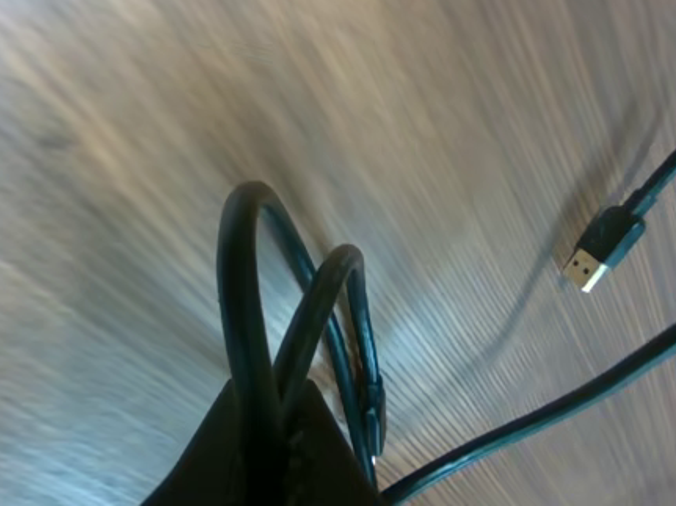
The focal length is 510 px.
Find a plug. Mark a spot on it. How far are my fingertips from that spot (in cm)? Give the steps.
Where the fingertips would meet: at (269, 405), depth ≈ 9.5 cm
Plug: at (615, 229), depth ≈ 19.0 cm
Ahead = object depth - fingertip depth = 19.0 - 9.5 = 9.5 cm
Right of the fingertips ≈ 12.9 cm
Down from the fingertips ≈ -3.2 cm
Straight-line distance = √(ahead² + right² + down²) = √(9.5² + 12.9² + (-3.2)²) = 16.3 cm
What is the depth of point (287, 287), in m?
0.151
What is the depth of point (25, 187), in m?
0.115
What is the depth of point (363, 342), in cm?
16.6
